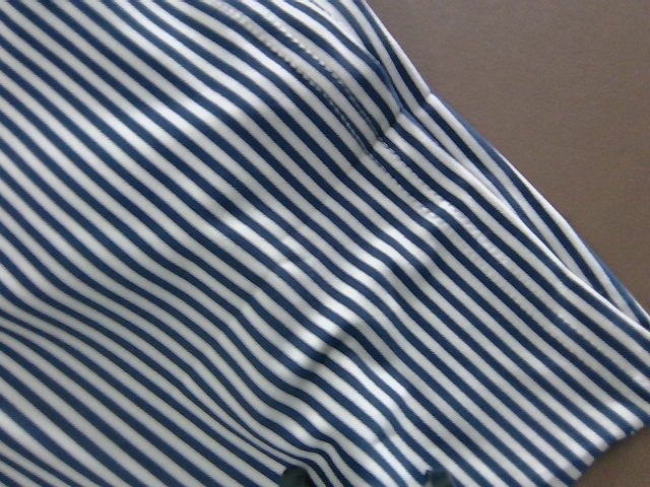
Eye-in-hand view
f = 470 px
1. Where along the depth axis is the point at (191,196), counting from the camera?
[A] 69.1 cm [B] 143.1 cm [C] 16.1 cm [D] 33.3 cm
[C] 16.1 cm
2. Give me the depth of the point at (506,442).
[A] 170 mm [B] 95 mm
[A] 170 mm
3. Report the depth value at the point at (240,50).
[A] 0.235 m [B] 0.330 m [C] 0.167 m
[C] 0.167 m
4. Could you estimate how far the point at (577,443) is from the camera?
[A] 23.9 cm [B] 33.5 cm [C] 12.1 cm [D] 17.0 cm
[D] 17.0 cm
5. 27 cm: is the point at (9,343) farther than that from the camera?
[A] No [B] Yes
[A] No
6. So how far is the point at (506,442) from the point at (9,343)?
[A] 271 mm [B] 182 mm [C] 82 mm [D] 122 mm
[B] 182 mm
